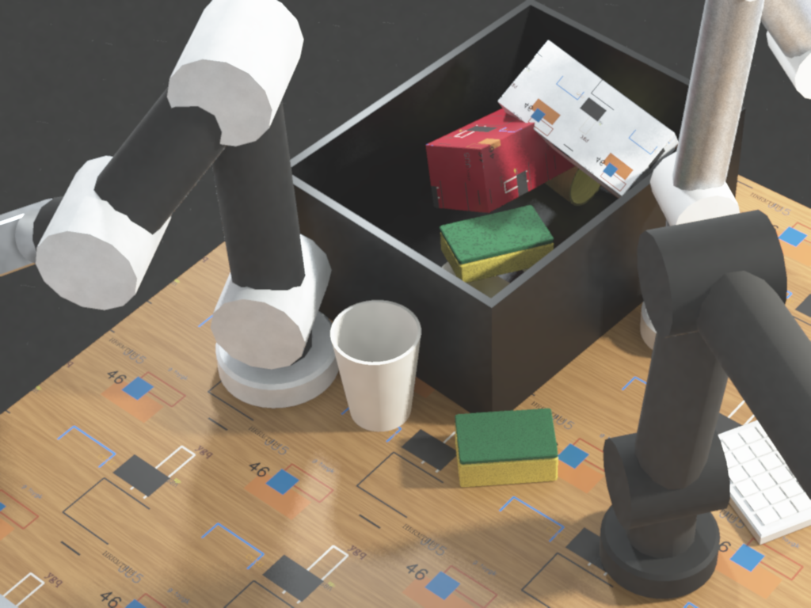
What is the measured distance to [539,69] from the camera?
2031 mm

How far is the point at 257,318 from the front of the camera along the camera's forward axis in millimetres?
1894

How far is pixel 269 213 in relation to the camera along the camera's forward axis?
1.823 metres

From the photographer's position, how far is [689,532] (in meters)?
1.764

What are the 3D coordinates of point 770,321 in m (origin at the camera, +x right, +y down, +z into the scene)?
(0.270, 0.013, 1.425)

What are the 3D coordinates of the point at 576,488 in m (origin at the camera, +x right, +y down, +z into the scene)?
(0.167, 0.180, 1.884)

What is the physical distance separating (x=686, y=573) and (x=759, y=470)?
161 mm

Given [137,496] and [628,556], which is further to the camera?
[137,496]

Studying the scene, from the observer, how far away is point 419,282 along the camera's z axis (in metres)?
1.892

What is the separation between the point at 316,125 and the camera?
3.760m

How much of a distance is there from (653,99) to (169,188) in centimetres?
61.8

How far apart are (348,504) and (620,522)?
282mm

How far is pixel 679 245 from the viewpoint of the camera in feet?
4.787

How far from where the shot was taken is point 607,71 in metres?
2.137

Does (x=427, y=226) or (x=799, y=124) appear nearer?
(x=427, y=226)

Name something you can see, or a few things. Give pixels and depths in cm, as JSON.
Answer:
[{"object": "sponge", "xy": [506, 447], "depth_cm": 187.0}, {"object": "box", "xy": [490, 164], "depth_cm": 196.5}]

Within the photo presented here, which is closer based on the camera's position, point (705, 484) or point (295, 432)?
point (705, 484)

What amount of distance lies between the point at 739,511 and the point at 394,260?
16.29 inches
